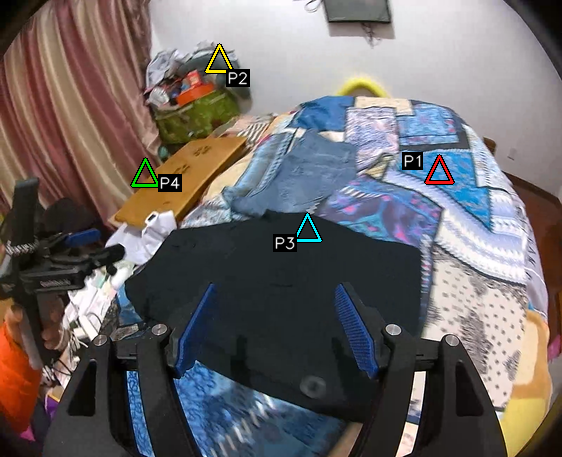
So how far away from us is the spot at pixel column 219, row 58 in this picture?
The depth is 114.1 cm.
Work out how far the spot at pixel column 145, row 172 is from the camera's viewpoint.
142.7 cm or so.
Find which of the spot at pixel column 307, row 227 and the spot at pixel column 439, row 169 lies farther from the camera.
That's the spot at pixel column 439, row 169.
